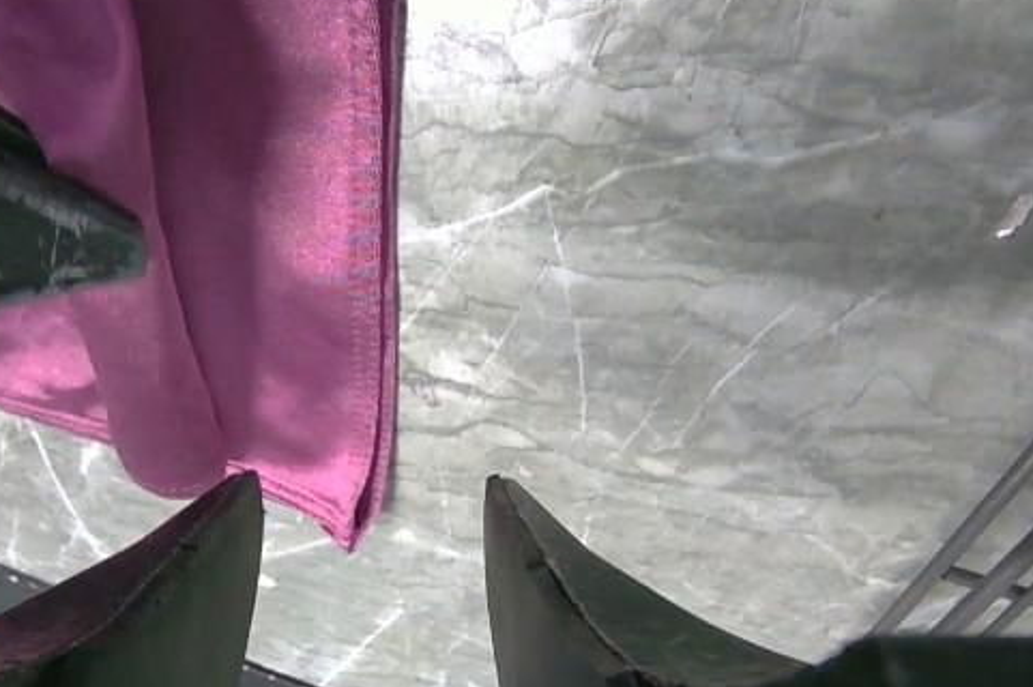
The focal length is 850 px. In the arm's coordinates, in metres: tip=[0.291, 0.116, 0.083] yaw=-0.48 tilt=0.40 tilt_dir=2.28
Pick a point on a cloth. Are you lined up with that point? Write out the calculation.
Cloth: at (190, 37)
Going straight down, the gripper lands at: (490, 281)
Error right in the picture ≈ -0.070 m
Error up in the picture ≈ 0.049 m
Picture right, in the arm's axes = (cos(yaw), sin(yaw)) = (cos(-0.48), sin(-0.48)) = (0.887, -0.462)
Picture up, in the arm's axes = (-sin(yaw), cos(yaw)) = (0.462, 0.887)
Move = error right × picture right + error up × picture up = -0.070 × (0.887, -0.462) + 0.049 × (0.462, 0.887) = (-0.039, 0.076) m
New position = tip + move = (0.291, 0.116) + (-0.039, 0.076) = (0.252, 0.192) m
Distance to move = √((-0.039)² + 0.076²) = 0.085 m
Lined up (within 0.02 m)? 0.085 ≥ 0.02, so no
